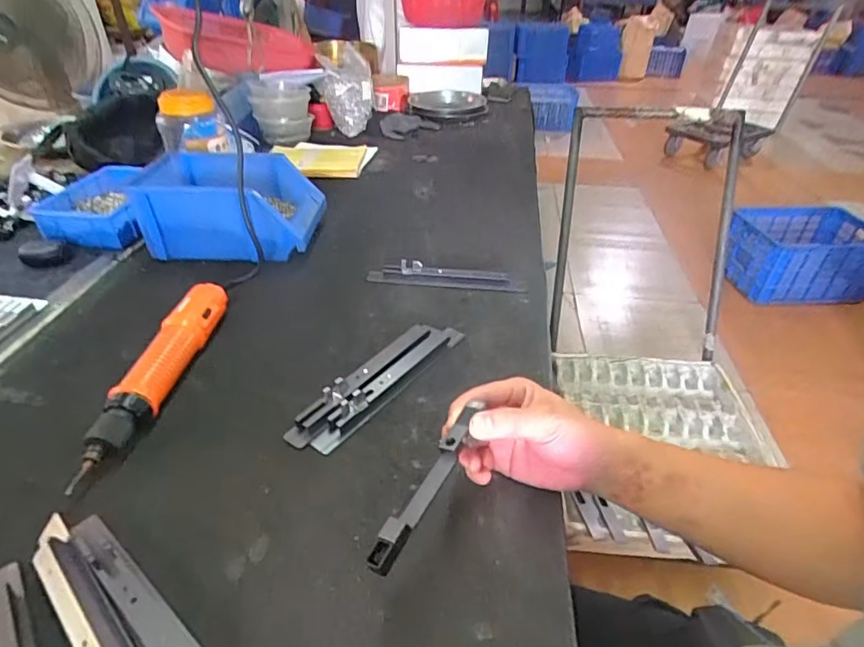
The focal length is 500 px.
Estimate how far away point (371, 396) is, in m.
0.515
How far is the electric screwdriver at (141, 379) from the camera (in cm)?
51.5
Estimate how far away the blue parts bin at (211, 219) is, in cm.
75.7
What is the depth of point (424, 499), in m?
0.340
